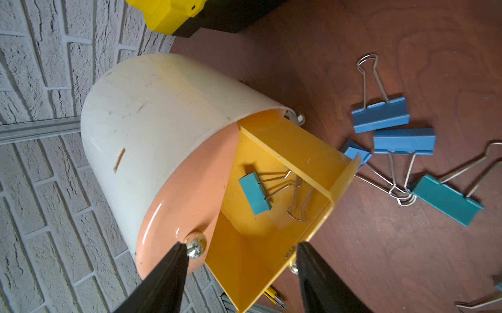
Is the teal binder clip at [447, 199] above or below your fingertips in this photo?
above

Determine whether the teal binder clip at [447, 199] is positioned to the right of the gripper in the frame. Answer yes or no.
yes

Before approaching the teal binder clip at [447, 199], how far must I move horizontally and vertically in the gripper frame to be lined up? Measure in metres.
right 0.218 m; down 0.038 m

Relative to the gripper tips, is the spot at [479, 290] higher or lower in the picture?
lower

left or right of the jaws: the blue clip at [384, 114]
right

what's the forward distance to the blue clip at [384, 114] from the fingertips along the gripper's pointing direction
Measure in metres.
~0.141 m

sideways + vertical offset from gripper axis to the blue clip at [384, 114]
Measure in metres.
right 0.163 m; up 0.035 m

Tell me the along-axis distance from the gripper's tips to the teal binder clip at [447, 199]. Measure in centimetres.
~8.8 cm

